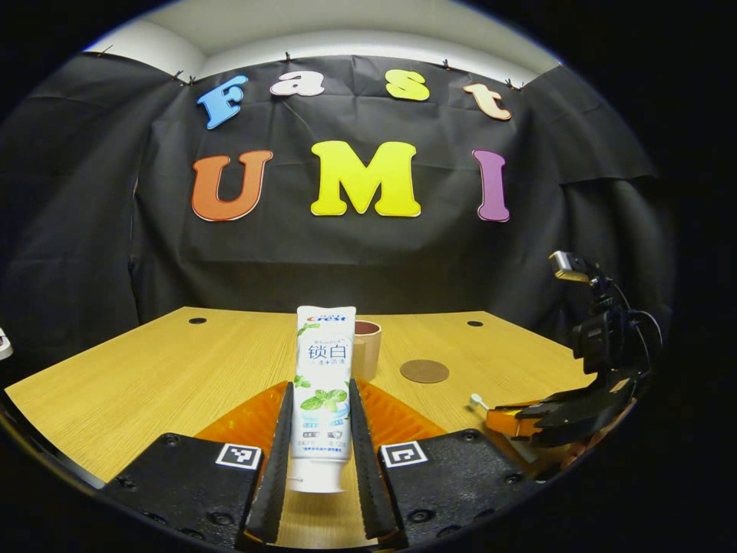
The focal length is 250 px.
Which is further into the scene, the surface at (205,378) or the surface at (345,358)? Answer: The surface at (205,378)
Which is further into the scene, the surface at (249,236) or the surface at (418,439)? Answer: The surface at (249,236)
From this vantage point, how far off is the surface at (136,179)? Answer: About 19.5 in
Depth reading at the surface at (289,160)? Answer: About 26.1 in
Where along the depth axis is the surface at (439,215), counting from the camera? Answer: About 28.5 in
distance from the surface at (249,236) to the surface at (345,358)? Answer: About 26.1 in
